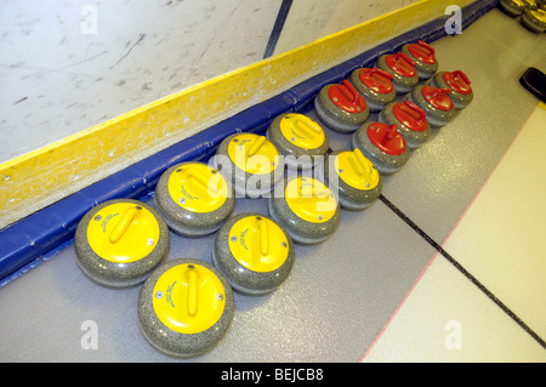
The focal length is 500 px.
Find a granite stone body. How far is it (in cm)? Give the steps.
Position in the image: (172, 336)
Edges: (138, 307), (227, 329)
Span in pixels = sqrt((227 - 138)**2 + (329 - 307)**2) = 92 px
Actual span ~ 26.7 cm
Depth = focal length * actual span / span in pixels = 500 * 26.7 / 92 = 145.1 cm
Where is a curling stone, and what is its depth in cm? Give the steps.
Position in the image: (185, 307)
Edges: (163, 353), (208, 263)
Span in pixels = sqrt((208 - 163)**2 + (353 - 263)**2) = 101 px
Actual span ~ 29.9 cm
Depth = focal length * actual span / span in pixels = 500 * 29.9 / 101 = 148.0 cm
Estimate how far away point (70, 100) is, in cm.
147.5
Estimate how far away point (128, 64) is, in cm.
154.3
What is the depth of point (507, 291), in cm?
207.7
